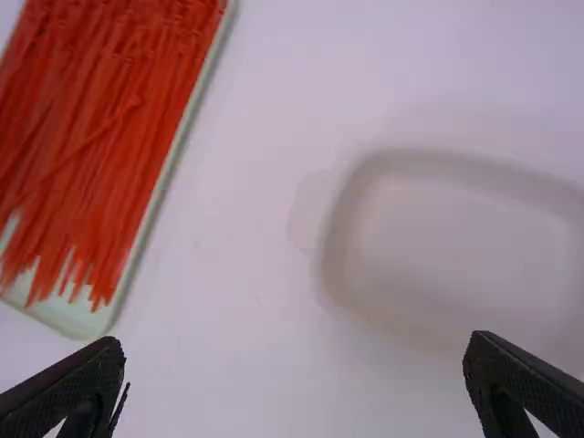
fingertips—the white dish at 338,255 distance?
Answer: 19.9 centimetres
